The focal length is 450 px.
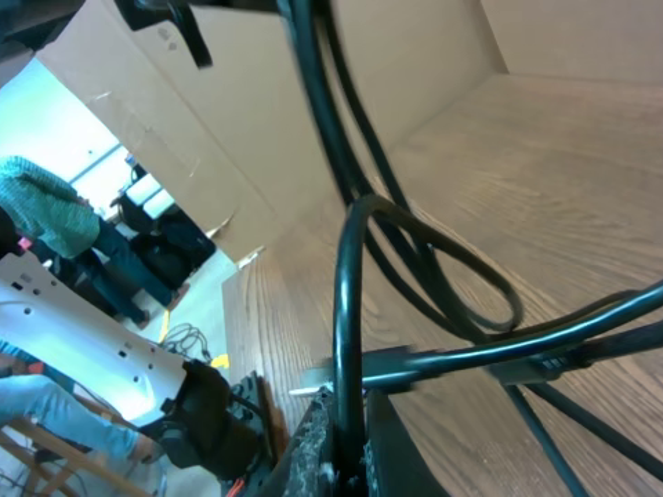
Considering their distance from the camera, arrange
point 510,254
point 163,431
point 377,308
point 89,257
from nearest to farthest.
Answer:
point 163,431, point 510,254, point 377,308, point 89,257

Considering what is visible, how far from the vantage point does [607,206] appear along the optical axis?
0.520 meters

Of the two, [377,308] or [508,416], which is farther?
[377,308]

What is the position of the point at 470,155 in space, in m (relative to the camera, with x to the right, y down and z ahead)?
(0.255, -0.171, 0.804)

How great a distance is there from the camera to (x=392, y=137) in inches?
40.71

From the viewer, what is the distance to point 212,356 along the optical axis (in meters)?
2.450

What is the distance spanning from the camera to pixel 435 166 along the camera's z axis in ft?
2.795

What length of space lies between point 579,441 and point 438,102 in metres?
0.838

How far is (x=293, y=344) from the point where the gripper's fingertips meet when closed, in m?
0.619

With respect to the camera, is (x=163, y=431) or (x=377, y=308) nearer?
(x=163, y=431)

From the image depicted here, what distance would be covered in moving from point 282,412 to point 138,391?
0.210m

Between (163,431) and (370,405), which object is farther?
(163,431)

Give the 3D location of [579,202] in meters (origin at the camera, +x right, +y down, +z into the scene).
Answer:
(0.320, -0.060, 0.555)

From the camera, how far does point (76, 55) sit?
81.9 cm

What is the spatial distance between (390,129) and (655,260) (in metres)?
0.686

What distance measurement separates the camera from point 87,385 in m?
0.443

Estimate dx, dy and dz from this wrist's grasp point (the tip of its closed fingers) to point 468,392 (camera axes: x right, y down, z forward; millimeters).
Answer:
(136, 114, 358)

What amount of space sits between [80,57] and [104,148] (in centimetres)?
304.7

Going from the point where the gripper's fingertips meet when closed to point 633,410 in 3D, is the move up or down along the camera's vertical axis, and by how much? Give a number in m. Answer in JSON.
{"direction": "down", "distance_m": 0.098}

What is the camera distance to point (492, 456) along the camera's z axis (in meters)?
0.392

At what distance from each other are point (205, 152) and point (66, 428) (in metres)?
1.354

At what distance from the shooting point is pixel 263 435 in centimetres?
55.2

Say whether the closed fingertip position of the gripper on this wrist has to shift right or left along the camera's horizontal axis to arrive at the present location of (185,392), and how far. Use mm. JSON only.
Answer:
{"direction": "left", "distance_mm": 156}

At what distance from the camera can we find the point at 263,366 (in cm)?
70.4

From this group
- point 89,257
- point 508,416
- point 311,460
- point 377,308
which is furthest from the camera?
point 89,257

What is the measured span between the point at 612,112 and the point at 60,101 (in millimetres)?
3700

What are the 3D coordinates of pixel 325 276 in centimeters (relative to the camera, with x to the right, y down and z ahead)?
(-0.9, 5.0, 79.2)
